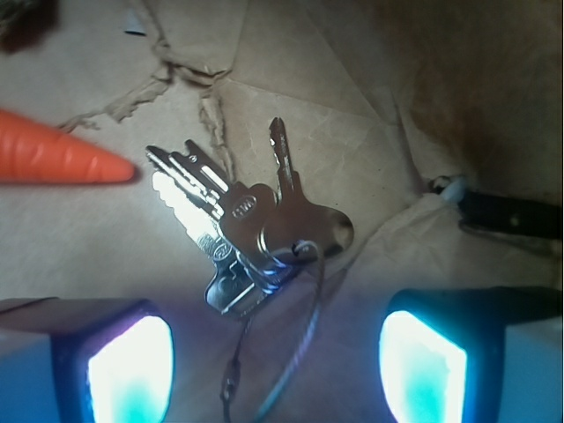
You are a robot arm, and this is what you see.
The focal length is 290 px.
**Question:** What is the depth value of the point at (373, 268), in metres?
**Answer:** 0.095 metres

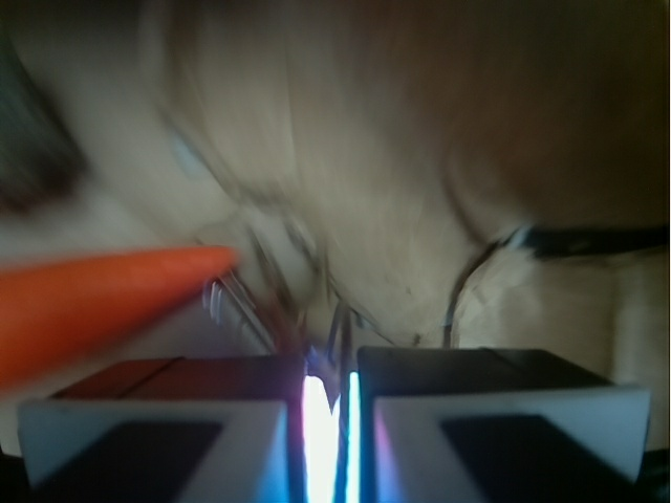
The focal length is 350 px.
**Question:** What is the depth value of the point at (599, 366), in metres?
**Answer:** 0.095 metres

